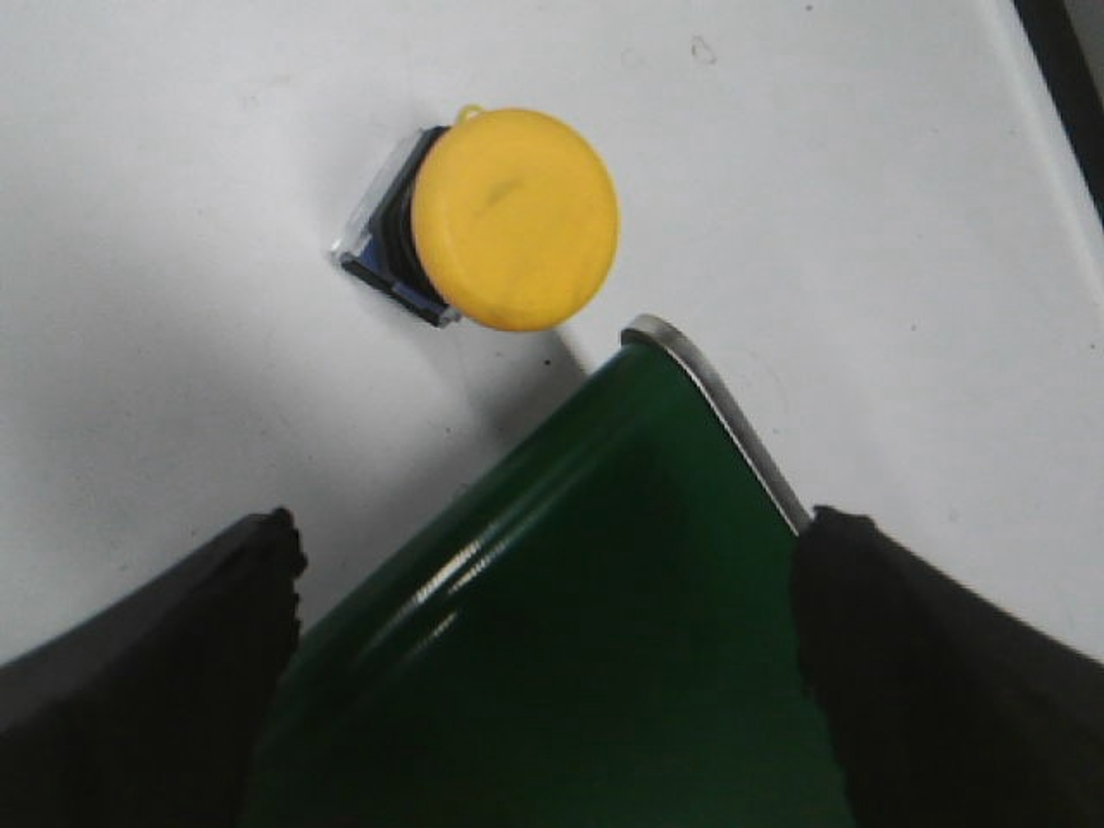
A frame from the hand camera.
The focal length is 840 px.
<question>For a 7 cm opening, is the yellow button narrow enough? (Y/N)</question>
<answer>Y</answer>
